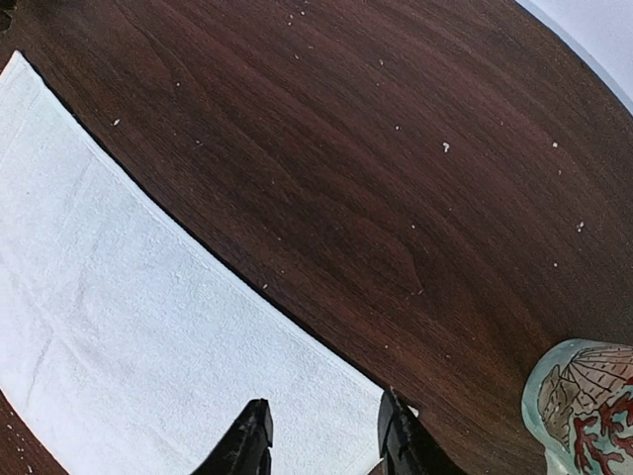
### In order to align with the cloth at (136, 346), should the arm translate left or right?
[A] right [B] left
B

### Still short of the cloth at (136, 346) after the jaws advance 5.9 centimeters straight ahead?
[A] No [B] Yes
B

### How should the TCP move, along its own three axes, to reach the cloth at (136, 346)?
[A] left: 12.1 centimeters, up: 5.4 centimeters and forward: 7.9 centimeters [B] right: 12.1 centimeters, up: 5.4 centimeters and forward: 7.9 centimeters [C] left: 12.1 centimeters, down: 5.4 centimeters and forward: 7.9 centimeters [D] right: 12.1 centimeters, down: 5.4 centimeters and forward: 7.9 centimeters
C

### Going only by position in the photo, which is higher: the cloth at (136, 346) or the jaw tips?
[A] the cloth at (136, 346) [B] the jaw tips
A

